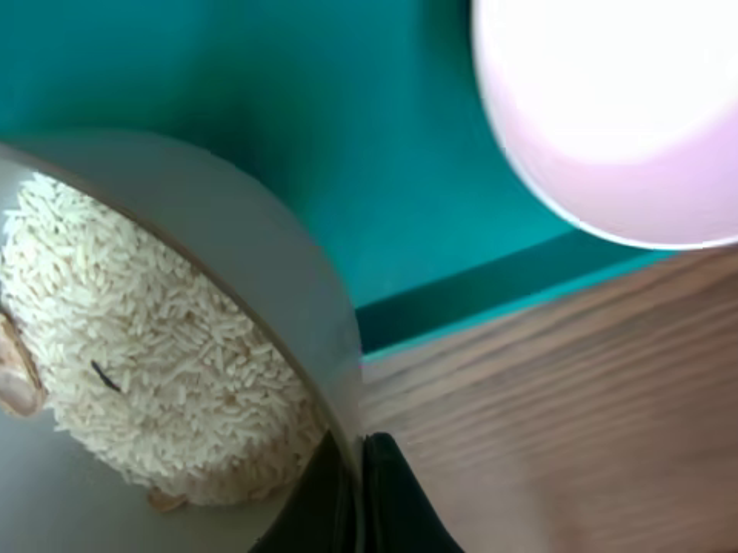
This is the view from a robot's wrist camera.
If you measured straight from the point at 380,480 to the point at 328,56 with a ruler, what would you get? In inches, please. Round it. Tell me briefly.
It comes to 5 in.
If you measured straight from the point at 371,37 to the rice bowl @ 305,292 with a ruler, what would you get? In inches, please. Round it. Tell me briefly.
It comes to 4 in.
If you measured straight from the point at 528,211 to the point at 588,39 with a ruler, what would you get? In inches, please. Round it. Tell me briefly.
It comes to 2 in.
